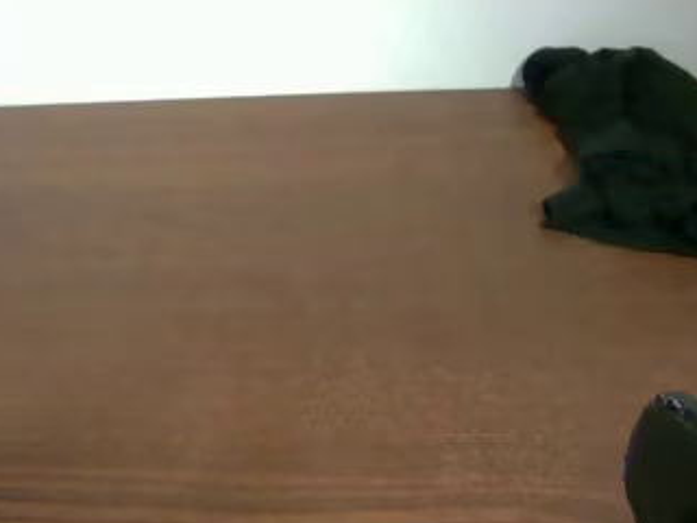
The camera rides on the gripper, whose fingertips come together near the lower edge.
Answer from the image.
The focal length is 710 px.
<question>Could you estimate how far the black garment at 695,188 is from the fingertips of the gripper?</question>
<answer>42.4 cm</answer>
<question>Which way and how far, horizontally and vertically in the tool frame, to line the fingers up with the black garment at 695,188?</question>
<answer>right 24.4 cm / down 6.7 cm</answer>
